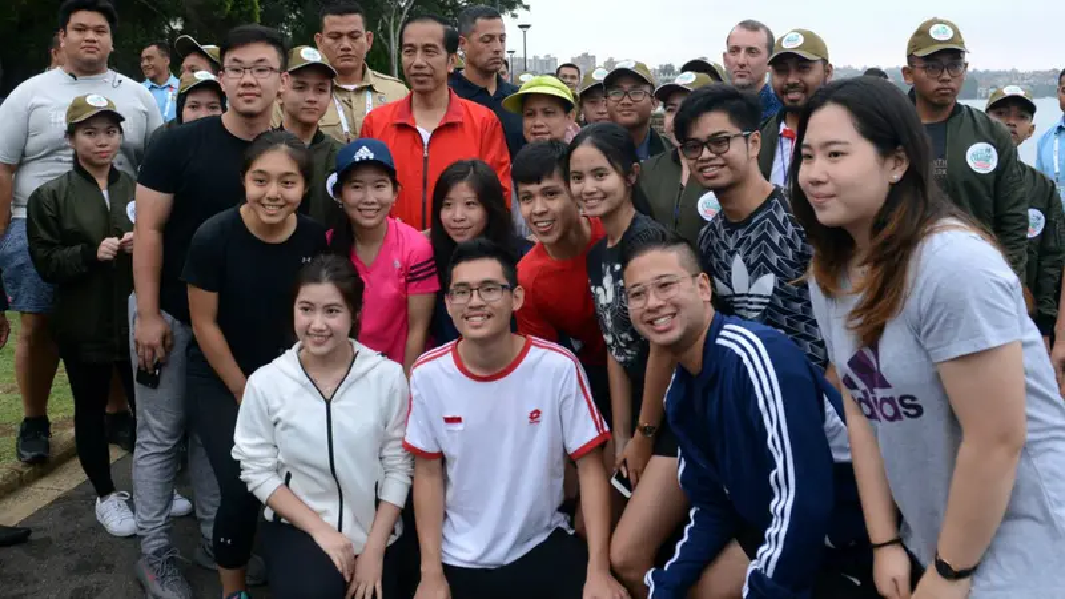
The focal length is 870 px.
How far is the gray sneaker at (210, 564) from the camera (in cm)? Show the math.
Opposite edges: (195, 550), (266, 578)
True span across the view ≈ 35.4 cm
Span in pixels = sqrt((266 - 195)^2 + (578 - 550)^2) = 76 px
Distance from the camera = focal length * true span / span in pixels = 870 * 35.4 / 76 = 405.2 cm
